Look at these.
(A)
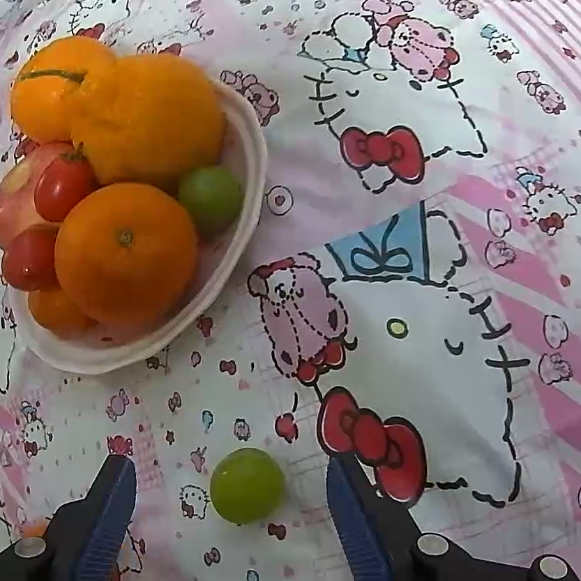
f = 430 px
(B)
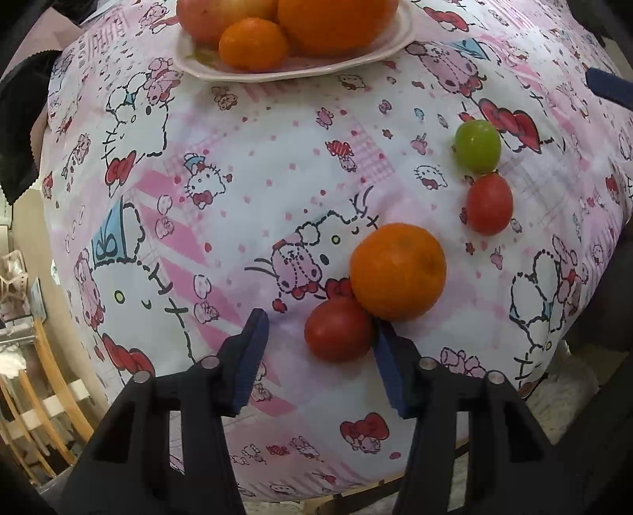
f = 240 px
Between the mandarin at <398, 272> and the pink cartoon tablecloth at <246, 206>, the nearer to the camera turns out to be the mandarin.
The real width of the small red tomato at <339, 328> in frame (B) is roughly 31 mm.
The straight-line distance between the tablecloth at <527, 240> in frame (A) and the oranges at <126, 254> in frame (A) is 172 mm.
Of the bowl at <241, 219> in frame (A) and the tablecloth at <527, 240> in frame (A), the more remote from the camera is the bowl.
